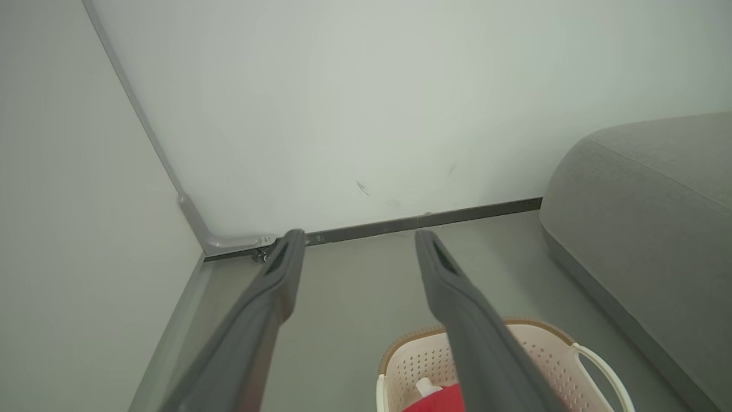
Relative to point [657, 289], how far back does point [101, 19] sit?
1. 20.2 cm
2. 31.4 cm
3. 13.0 cm
Answer: 3. 13.0 cm
Taking 70 cm as the threshold, is point [358, 218] beyond it from the camera?
1. No
2. Yes
Answer: 2. Yes
hey which is further back, point [88, 327] or point [187, 90]
1. point [88, 327]
2. point [187, 90]
Answer: 2. point [187, 90]
Could you tell me how far apart point [101, 19] and point [336, 323] really are?
1. 132.1 cm
2. 83.6 cm
3. 208.7 cm
4. 329.7 cm
Answer: 2. 83.6 cm
i need the depth for point [321, 338]
1. 62.6 cm
2. 124.5 cm
3. 15.8 cm
4. 31.4 cm
Answer: 1. 62.6 cm
